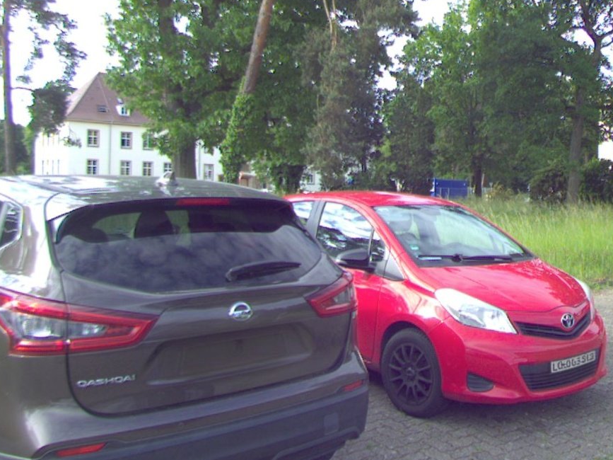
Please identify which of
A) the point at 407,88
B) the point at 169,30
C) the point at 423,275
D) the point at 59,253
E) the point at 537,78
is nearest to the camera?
the point at 59,253

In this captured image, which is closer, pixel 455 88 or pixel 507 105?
pixel 507 105

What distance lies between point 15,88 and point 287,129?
20.5m

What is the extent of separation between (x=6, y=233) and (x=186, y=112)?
2934 centimetres

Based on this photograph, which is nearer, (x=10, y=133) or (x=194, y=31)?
(x=194, y=31)

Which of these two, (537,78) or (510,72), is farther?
(510,72)

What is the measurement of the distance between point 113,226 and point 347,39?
2327cm

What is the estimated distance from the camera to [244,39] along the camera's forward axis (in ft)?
92.2

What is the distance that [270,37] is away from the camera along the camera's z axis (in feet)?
96.5

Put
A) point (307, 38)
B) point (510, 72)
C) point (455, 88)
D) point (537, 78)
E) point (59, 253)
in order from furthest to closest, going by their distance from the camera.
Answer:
point (455, 88) → point (510, 72) → point (537, 78) → point (307, 38) → point (59, 253)

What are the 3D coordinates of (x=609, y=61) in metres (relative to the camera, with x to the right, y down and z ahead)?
(16.14, -8.62, 35.27)

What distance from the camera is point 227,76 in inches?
1330

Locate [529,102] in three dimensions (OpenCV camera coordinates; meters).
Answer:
(11.05, -6.02, 33.34)

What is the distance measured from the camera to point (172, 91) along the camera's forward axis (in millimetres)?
31776

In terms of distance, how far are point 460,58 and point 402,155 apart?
9390 mm

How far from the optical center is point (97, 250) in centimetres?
356

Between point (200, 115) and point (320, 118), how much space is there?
751cm

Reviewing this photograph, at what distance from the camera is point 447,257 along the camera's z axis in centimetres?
524

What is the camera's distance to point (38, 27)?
4442 centimetres

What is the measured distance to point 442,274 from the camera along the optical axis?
4.92 meters

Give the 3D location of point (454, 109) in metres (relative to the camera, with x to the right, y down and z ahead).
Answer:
(12.58, -9.86, 58.09)

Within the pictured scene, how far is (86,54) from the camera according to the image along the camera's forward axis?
43300 millimetres

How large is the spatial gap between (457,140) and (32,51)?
110 ft
